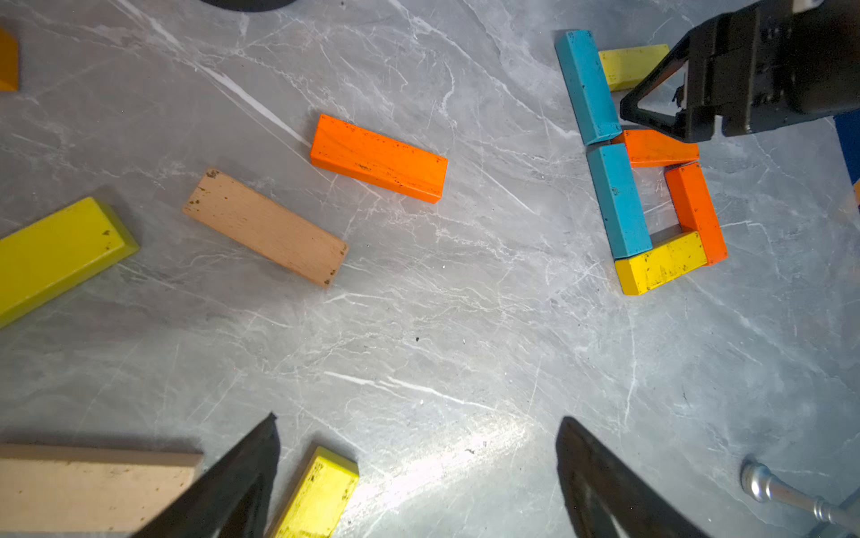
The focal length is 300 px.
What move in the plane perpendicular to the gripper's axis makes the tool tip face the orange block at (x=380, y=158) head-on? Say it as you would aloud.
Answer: left by three centimetres, then up by six centimetres
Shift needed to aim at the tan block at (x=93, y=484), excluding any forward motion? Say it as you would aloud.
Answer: left by sixteen centimetres, then down by seven centimetres
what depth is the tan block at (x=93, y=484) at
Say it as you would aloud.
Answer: fifteen centimetres
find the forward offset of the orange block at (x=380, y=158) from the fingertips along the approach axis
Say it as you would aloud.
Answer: fourteen centimetres
